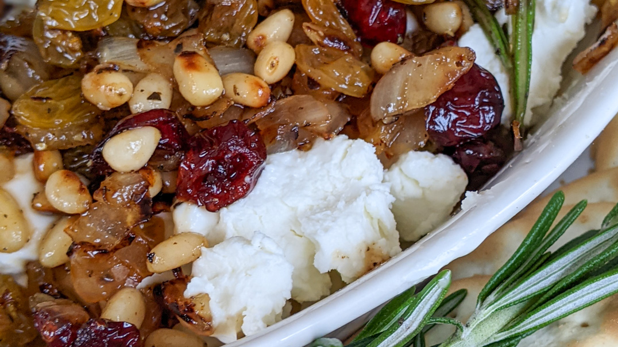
The distance from the dried cranberry at (165, 145) to the pine nut at (172, 346) is 3.5 cm.
From the lens, the crumbled white cheese at (302, 221) is about 20.2 cm away.
The camera is separated from the pine nut at (172, 346) by 20.1 cm.
The distance from the camera to the dried cranberry at (165, 145) is 20.4 cm.
The z-distance from the camera to the surface at (120, 67) is 20.7 cm.
